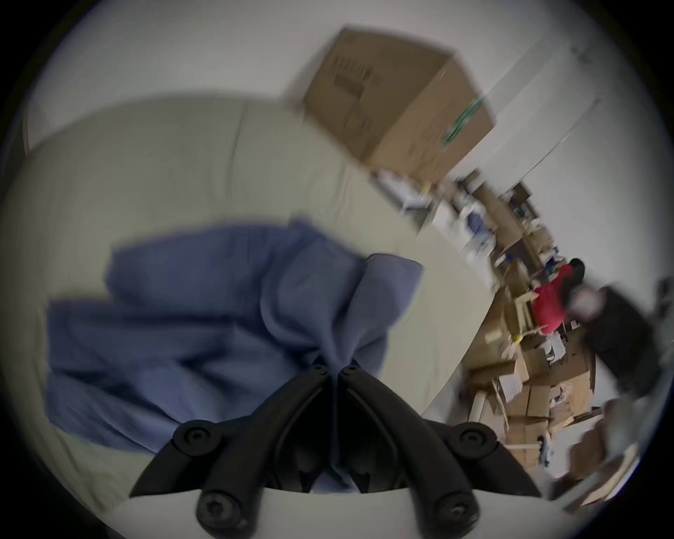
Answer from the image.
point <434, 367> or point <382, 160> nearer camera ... Point <434, 367>
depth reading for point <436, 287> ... 419 mm
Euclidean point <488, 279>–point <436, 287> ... 259 mm
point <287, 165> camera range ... 389 mm
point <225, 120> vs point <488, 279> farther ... Point <488, 279>
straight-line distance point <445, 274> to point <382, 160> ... 407 mm
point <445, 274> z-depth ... 473 mm
